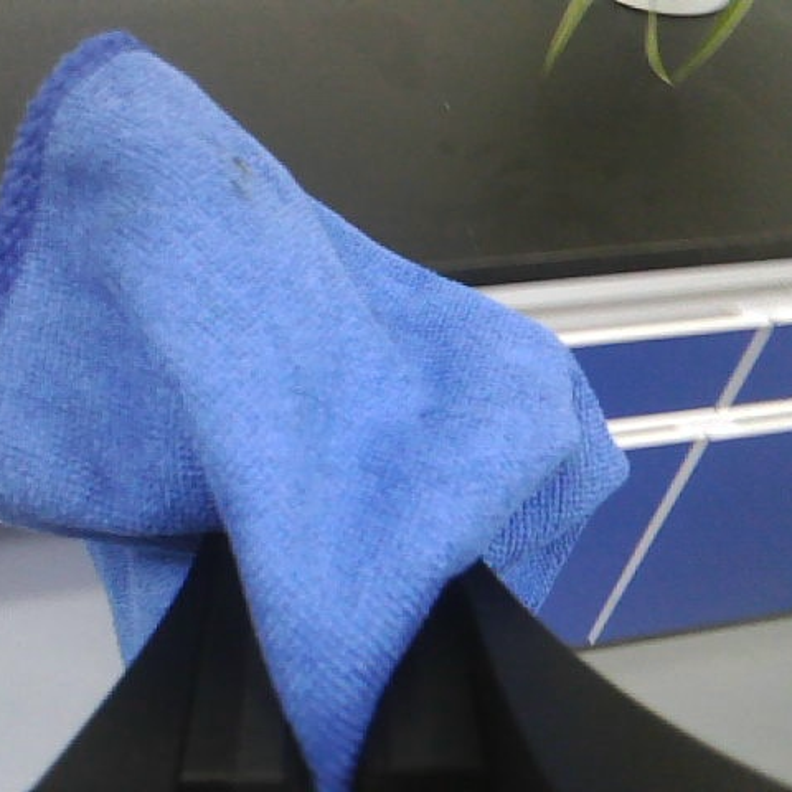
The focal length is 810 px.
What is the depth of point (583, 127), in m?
0.694
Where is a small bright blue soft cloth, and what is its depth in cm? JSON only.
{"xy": [281, 396], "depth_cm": 10.2}
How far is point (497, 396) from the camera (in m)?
0.114
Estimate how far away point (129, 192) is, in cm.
10.9
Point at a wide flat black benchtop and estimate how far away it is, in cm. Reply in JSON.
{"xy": [348, 149], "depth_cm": 65.6}
